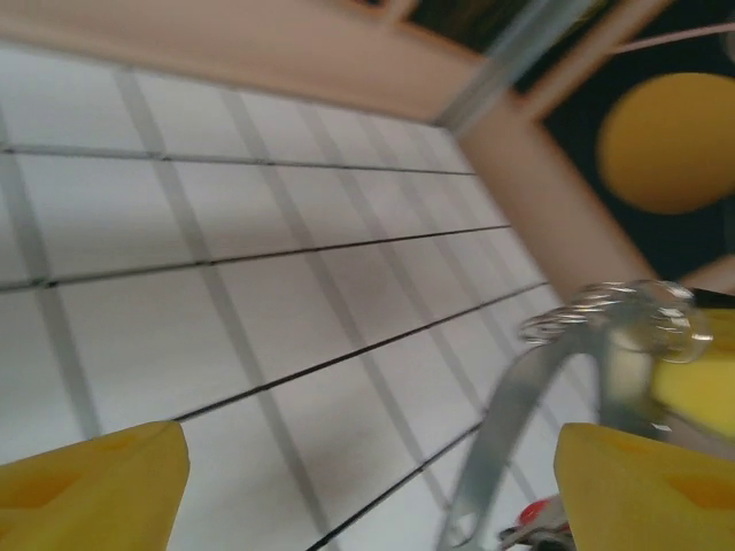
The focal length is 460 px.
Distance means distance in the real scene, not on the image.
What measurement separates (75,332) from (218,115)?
253 millimetres

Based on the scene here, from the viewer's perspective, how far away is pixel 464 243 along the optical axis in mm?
578

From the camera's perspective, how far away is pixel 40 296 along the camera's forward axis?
0.251 meters

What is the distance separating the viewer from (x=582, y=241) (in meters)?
0.676

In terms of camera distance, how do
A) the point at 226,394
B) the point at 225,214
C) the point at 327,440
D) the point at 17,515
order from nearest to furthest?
the point at 17,515, the point at 226,394, the point at 327,440, the point at 225,214

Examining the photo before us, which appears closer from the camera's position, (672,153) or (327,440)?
(327,440)

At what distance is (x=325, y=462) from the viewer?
301 mm

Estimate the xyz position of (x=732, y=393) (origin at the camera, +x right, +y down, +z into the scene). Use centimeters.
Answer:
(13.3, 4.2, 16.2)

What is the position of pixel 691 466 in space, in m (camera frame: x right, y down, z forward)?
(0.052, 0.030, 0.071)

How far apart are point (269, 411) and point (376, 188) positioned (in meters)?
0.304

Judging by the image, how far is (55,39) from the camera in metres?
0.355

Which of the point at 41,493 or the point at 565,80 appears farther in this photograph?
the point at 565,80

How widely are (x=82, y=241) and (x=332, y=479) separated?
0.220 metres

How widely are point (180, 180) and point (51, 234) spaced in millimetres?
107

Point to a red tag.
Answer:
[531,514]

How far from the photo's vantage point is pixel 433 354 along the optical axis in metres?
0.426

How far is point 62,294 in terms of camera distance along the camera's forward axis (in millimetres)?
258

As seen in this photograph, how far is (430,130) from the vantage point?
2.327ft
